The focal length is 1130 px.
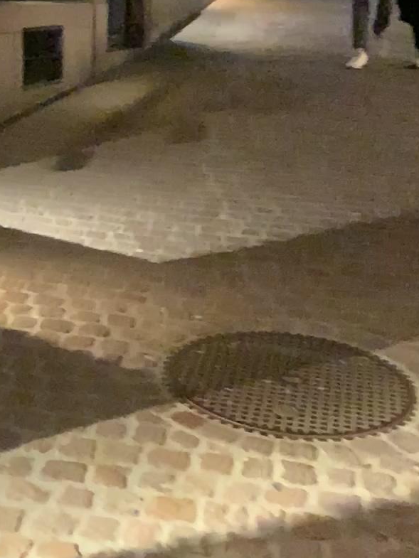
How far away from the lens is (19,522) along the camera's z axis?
2.37 metres

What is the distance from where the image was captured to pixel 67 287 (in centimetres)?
371

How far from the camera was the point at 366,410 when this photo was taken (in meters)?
3.02

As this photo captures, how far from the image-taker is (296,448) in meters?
2.79

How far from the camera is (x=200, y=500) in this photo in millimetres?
2520

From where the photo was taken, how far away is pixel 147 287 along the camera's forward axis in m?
3.78

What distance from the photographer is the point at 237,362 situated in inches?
128

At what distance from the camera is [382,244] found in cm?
442
